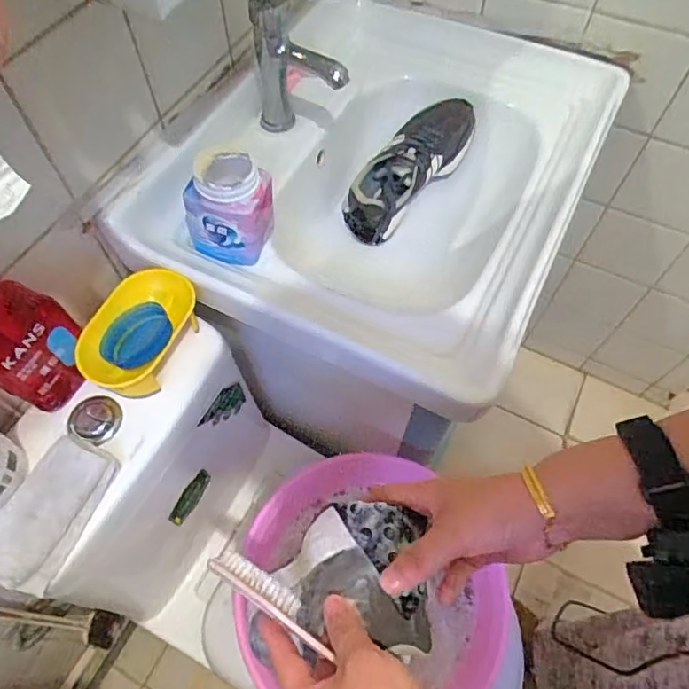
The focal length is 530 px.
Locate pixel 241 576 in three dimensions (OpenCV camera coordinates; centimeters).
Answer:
(-7.5, 17.0, 38.9)

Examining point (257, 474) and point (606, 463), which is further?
point (257, 474)

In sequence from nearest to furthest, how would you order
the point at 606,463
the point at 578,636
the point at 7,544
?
the point at 606,463
the point at 7,544
the point at 578,636

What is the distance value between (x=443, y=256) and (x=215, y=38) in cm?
43.7

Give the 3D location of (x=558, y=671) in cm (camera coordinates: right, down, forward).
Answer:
(38.4, 58.9, 97.7)

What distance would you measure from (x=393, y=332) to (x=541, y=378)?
3.242 ft

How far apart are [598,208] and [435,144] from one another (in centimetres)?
39.3

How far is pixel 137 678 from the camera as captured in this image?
1113mm

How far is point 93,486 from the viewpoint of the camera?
0.54 m

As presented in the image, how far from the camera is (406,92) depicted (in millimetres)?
916

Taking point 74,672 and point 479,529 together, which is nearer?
point 479,529

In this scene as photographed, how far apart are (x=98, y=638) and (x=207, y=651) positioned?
34.5 cm

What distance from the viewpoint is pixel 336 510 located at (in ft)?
1.30

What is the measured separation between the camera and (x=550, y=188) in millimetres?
711

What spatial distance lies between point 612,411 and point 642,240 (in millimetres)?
546

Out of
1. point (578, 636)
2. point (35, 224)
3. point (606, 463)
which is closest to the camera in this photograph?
point (606, 463)

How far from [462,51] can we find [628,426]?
74.7cm

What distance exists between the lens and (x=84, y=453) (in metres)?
0.54

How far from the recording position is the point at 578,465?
36.3 centimetres

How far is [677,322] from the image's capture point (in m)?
1.16

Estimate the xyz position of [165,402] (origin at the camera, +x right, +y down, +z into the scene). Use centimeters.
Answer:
(-22.2, 7.1, 65.4)

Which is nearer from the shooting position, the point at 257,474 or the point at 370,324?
the point at 370,324

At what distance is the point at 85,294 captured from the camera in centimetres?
65.9
